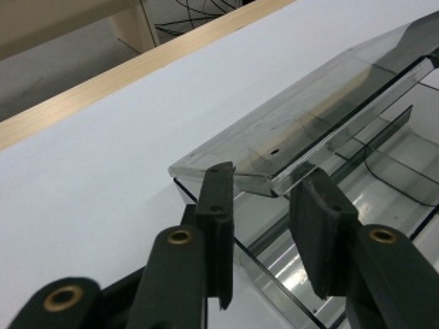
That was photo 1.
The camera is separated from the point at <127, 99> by 350 mm.
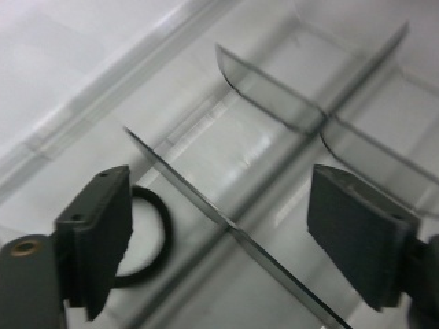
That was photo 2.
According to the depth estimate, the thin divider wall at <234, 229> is 128 mm from the camera.
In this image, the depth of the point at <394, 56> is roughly 164 mm.
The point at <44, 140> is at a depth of 160 mm.
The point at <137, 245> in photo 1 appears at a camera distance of 221 mm.
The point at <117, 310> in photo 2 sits 120 mm from the camera.
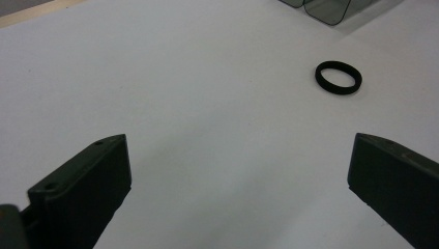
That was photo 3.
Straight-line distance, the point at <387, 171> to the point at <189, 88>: 194 mm.
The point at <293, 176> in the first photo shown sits 101 mm from the camera.
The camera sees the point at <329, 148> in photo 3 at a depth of 190 mm.
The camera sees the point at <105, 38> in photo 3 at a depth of 299 mm.
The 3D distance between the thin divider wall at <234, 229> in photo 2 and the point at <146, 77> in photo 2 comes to 103 mm.
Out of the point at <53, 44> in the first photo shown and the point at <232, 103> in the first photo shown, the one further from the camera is the point at <53, 44> in the first photo shown.
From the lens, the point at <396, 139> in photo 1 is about 242 mm away.
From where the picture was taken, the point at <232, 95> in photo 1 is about 323 mm away.
